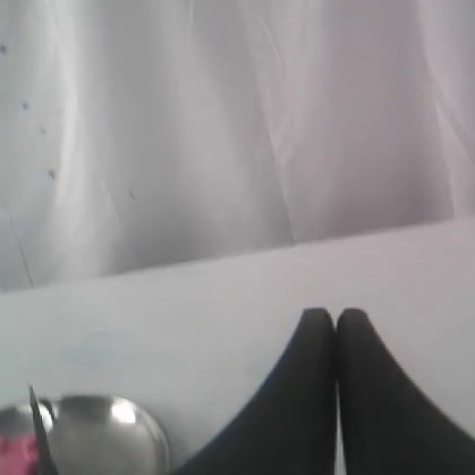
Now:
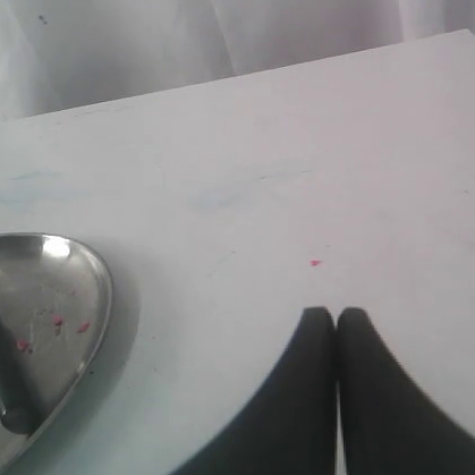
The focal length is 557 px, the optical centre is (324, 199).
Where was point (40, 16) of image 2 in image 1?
[129, 189]
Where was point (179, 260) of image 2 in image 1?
hidden
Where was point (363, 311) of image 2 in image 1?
on the gripper
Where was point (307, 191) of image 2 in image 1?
hidden
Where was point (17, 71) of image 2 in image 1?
[101, 235]
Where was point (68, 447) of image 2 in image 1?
out of view
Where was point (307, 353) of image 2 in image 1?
on the gripper
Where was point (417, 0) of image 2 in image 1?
[466, 181]
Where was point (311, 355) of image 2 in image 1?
on the gripper
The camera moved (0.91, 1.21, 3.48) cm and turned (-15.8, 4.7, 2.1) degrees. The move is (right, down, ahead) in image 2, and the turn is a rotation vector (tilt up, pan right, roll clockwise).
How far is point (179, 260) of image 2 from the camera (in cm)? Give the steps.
Match in image 1: hidden, so can't triangulate
Depth ≈ 43.4 cm
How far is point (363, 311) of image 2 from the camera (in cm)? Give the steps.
Match in image 1: it moves with the camera, so can't triangulate
Depth ≈ 10.2 cm
